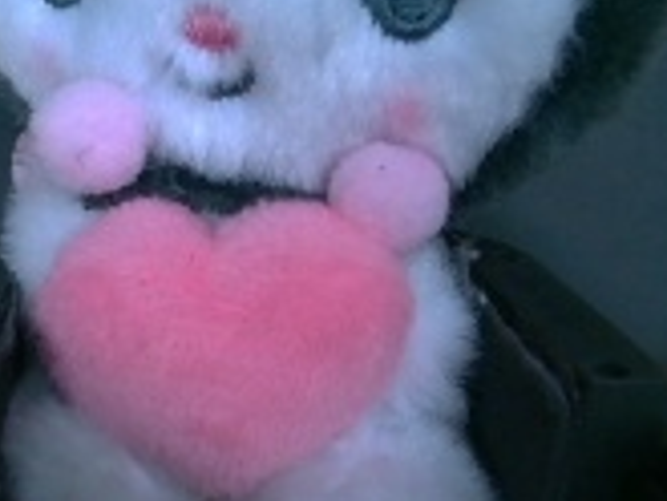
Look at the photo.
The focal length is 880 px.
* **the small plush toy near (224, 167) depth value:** 7.8 centimeters
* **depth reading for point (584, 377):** 7.6 centimeters
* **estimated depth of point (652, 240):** 18.9 centimeters
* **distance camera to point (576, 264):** 18.6 centimeters
